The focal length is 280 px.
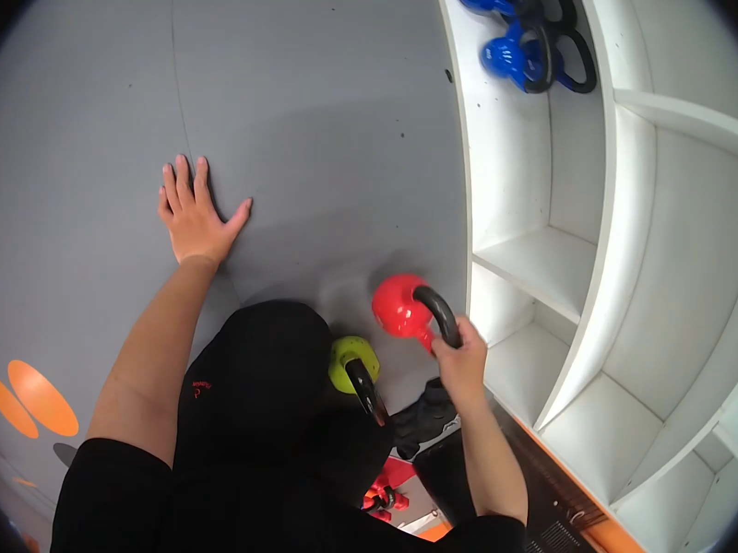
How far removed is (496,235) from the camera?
0.607 metres

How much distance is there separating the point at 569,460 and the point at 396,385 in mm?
509

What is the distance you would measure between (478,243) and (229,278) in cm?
50.8

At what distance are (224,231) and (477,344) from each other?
1.312ft

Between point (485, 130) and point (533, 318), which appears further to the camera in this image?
point (533, 318)

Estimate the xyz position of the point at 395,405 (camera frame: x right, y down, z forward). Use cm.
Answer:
(7.6, 36.7, 74.7)

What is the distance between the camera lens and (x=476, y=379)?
0.360 m

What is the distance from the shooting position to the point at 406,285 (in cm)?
45.5

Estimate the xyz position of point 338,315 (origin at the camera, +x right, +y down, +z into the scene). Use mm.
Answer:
(-58, 76, 545)

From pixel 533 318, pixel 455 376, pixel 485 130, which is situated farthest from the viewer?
pixel 533 318

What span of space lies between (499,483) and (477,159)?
576 mm

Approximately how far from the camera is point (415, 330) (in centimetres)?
48.4

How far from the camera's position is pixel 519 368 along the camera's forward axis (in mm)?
743

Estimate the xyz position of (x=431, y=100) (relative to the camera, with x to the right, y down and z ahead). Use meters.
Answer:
(0.116, -0.325, 0.442)

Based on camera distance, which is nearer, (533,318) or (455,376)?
(455,376)

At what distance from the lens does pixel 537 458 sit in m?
0.949

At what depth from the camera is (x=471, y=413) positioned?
34.2 centimetres

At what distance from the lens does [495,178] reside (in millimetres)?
550

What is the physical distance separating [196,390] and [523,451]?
1.361 meters

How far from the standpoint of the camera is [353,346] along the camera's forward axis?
1.673 feet

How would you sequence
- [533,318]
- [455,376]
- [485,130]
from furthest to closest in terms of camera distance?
[533,318]
[485,130]
[455,376]

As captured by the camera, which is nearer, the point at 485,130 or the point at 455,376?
the point at 455,376

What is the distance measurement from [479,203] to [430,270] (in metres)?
0.179
